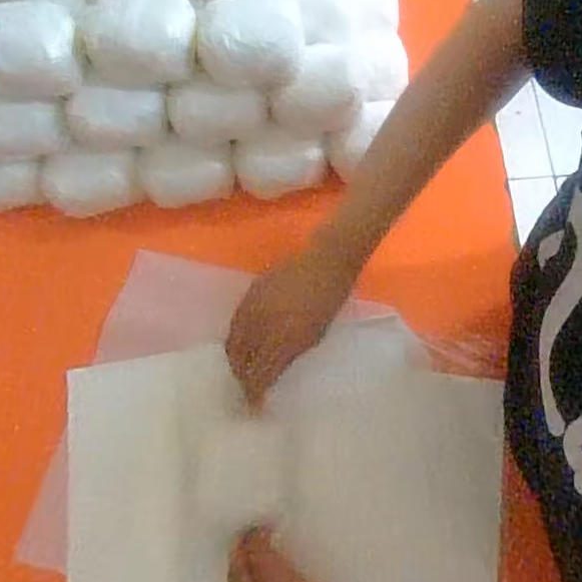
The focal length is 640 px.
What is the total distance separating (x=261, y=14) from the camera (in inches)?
18.31

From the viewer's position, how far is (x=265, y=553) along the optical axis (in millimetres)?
460

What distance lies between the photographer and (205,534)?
0.465 meters

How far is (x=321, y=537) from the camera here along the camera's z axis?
465mm

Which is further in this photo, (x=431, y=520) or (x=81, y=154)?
(x=81, y=154)

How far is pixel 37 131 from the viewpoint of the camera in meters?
0.517

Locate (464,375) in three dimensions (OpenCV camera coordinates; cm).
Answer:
(13.4, 6.3, 49.5)

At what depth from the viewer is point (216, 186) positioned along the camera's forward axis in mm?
538

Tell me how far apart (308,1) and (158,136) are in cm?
16.0

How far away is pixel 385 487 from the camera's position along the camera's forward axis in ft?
1.571

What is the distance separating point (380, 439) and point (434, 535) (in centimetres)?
7.3

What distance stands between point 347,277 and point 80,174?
232 millimetres

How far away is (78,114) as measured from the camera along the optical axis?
0.508 metres

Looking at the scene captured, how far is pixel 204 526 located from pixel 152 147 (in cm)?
28.2

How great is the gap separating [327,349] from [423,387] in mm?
79

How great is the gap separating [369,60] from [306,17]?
6.4 centimetres

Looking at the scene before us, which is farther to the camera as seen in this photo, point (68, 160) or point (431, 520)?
point (68, 160)

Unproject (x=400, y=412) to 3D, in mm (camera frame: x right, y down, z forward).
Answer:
(84, 89, 496)

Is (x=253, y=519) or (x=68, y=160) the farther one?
(x=68, y=160)

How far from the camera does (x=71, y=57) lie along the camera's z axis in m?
0.478

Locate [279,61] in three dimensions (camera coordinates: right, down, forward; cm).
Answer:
(-0.8, -17.4, 47.2)
